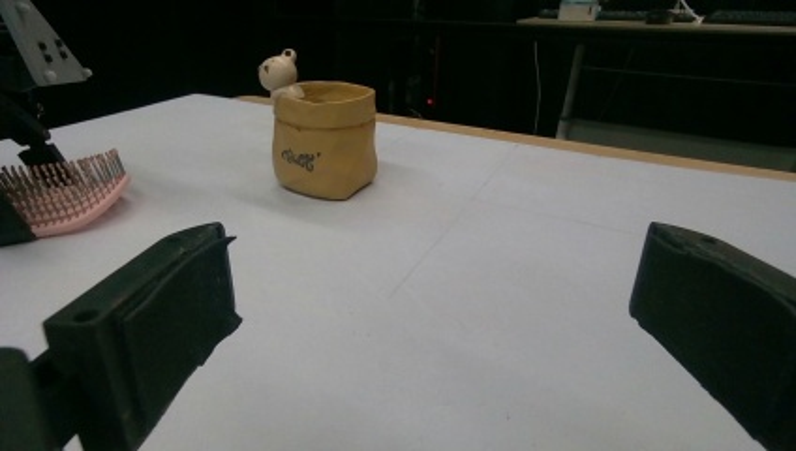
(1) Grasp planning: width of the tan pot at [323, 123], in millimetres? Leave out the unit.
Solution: 76
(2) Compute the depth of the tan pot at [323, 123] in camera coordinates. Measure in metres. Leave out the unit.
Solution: 0.291
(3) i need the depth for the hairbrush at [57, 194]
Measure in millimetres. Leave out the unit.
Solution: 290
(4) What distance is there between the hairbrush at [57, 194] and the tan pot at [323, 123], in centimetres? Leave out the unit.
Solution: 19.8
